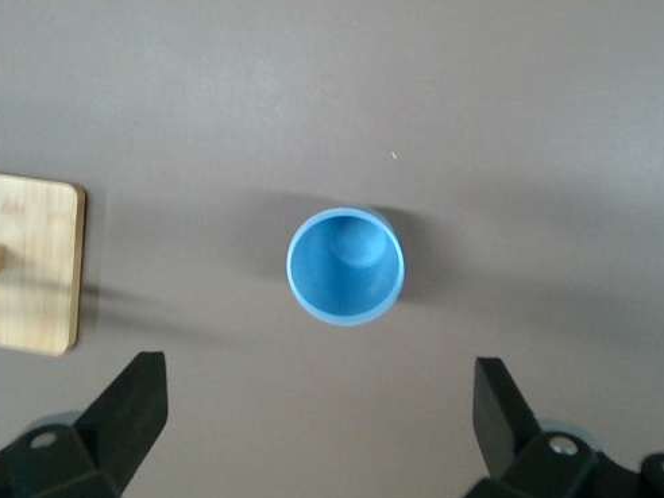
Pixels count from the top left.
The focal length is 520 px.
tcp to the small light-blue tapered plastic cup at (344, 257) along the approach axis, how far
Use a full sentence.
The approach-axis offset between the TCP and the small light-blue tapered plastic cup at (344, 257) is 11.6 inches.
